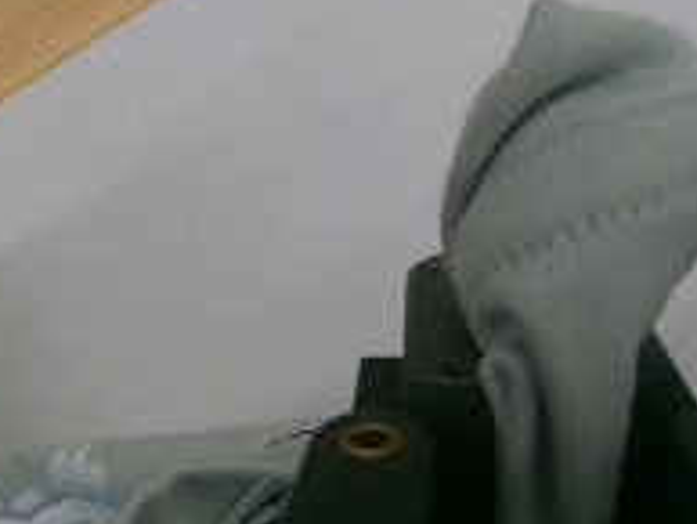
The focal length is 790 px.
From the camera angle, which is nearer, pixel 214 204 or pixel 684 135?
pixel 684 135

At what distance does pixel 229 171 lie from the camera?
34.6cm

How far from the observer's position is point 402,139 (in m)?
0.342

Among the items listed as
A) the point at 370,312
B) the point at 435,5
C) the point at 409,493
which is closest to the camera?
the point at 409,493

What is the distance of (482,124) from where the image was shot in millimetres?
92

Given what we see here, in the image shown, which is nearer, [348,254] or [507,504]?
[507,504]

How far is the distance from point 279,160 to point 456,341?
0.262 metres

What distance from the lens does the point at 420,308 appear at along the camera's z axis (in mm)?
105

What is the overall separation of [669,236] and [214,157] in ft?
0.942

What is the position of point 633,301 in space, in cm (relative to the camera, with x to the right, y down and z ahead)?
(3.0, 0.4, 7.9)

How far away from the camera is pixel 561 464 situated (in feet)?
0.258

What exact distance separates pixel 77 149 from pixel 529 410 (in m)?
0.313

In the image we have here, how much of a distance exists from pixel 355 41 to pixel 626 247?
0.961 feet

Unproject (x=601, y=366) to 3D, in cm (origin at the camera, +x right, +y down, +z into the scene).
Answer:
(2.6, 1.1, 7.9)

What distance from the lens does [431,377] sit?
8.5 cm

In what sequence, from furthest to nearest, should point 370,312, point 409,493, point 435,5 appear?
point 435,5 → point 370,312 → point 409,493

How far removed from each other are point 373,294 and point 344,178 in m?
0.052

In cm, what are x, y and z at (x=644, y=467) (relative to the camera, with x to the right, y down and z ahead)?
(3.1, 2.1, 7.8)

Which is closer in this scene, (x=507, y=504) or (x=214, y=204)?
(x=507, y=504)

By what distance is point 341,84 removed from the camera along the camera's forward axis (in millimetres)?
350

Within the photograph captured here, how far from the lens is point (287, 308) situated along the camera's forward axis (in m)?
0.330

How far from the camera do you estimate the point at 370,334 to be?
324 millimetres

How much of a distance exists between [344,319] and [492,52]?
0.136 m
